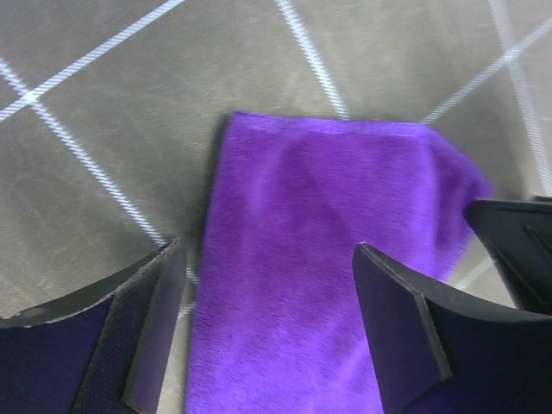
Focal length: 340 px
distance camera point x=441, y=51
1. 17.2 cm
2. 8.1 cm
1
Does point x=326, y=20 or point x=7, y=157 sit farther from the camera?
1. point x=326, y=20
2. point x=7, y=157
1
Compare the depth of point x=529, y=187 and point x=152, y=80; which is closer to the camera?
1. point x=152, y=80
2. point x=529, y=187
1
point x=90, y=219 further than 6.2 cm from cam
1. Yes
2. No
1
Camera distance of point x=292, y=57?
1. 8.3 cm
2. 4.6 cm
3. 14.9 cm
3
